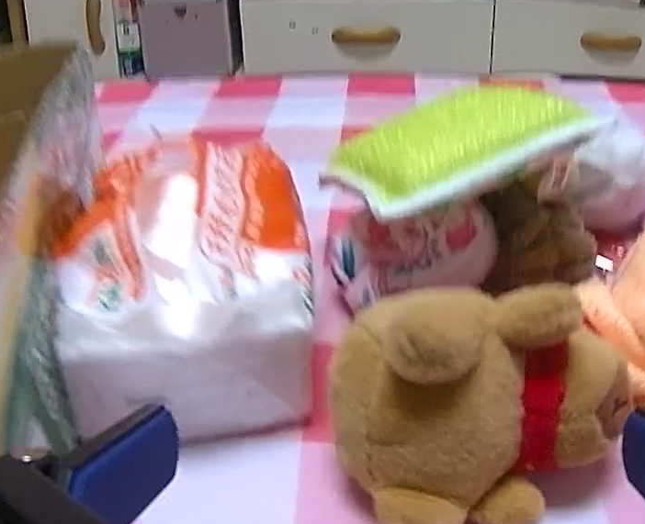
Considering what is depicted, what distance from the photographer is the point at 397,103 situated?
0.486 meters

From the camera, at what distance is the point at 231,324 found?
8.92 inches

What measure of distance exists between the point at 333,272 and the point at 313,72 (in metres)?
1.085

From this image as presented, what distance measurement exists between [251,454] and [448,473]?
0.087 m

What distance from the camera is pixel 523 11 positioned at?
1229mm

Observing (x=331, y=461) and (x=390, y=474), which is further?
(x=331, y=461)

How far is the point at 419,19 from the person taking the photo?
1259 mm

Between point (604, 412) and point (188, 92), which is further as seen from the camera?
point (188, 92)

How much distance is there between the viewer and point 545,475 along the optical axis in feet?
0.760

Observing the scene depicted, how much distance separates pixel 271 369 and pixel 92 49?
1.327 meters

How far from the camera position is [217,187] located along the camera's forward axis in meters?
0.267

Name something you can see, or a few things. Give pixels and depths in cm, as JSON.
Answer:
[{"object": "brown teddy bear", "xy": [472, 399], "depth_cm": 19.1}, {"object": "checked counter", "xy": [261, 518], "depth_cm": 23.3}]

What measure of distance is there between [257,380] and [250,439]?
3.2 cm

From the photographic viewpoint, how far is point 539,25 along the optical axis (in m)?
1.240

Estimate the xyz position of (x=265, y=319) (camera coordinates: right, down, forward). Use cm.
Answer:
(-1.9, 1.9, 23.0)

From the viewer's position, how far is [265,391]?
0.244 meters

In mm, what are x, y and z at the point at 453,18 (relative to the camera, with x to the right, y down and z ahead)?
(246, -473, 1253)

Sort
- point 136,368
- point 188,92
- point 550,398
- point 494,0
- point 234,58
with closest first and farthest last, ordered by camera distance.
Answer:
point 550,398
point 136,368
point 188,92
point 494,0
point 234,58
